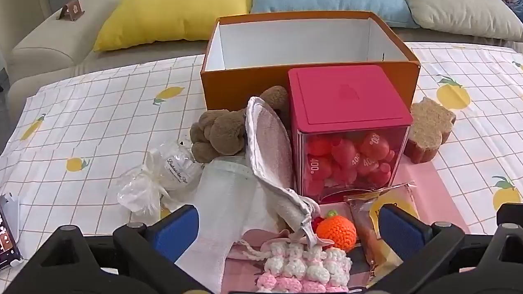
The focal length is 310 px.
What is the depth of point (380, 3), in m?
0.692
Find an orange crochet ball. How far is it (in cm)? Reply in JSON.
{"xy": [335, 231], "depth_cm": 28.7}
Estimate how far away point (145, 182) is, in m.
0.324
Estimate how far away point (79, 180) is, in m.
0.384
